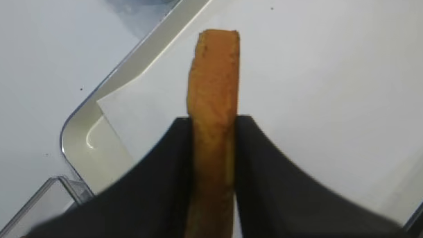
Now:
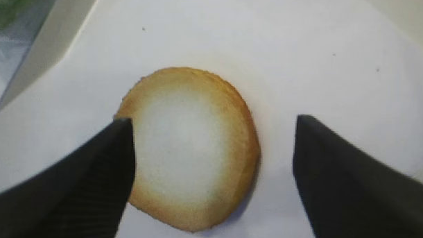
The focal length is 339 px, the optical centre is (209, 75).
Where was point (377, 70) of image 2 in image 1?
out of view
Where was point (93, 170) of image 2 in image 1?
on the gripper
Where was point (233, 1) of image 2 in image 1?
out of view
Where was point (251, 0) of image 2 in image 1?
out of view
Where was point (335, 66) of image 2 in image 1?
[419, 26]
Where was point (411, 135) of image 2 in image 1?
out of view
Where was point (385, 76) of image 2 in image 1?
out of view
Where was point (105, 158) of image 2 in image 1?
on the gripper
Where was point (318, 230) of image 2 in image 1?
on the gripper
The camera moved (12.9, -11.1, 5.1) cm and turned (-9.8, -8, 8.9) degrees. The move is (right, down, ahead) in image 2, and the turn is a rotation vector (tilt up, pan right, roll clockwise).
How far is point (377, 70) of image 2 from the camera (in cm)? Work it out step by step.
Same point in image 1: out of view, so can't triangulate
Estimated depth ≈ 18.7 cm
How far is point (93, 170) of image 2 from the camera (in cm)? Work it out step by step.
Same point in image 1: it moves with the camera, so can't triangulate
Estimated depth ≈ 8.7 cm
